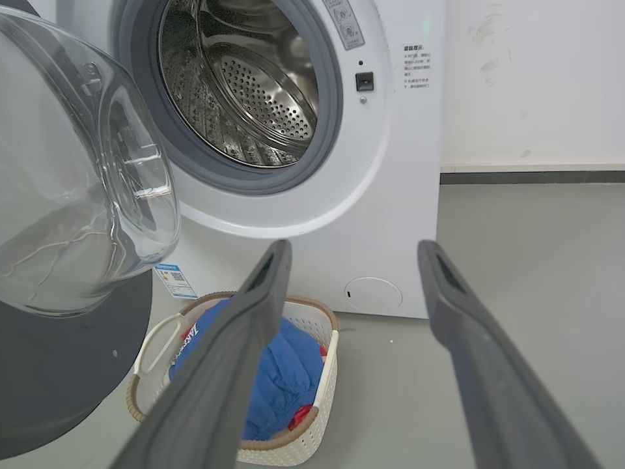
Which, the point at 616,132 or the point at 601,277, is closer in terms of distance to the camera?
the point at 601,277

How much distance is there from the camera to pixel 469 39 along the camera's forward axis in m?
0.801

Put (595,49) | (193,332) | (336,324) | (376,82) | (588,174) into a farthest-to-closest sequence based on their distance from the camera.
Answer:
(588,174)
(595,49)
(193,332)
(336,324)
(376,82)

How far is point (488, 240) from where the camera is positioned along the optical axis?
833 mm

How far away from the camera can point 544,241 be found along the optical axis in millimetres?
781

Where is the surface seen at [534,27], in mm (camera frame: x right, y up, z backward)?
(565, 531, -747)

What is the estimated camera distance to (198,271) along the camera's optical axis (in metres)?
0.733

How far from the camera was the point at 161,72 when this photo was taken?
0.563m

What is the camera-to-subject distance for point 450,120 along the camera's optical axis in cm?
92.7

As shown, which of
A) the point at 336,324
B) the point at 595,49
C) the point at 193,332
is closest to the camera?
the point at 336,324

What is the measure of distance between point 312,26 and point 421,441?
0.622 metres

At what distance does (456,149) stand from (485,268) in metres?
0.429

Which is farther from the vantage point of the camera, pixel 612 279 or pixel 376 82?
pixel 612 279

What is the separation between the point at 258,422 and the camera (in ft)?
1.678

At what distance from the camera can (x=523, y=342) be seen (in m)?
0.588

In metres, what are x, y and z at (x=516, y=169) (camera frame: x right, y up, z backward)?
(0.655, 0.209, -0.969)

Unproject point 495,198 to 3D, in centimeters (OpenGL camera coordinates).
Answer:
(58.0, 11.6, -96.9)

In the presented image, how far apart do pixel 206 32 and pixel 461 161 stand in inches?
31.93

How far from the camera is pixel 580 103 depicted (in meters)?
0.817

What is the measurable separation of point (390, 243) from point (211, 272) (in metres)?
0.401

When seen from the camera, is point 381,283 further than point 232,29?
No

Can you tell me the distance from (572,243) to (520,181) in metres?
0.313

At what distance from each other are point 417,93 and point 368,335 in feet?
1.597
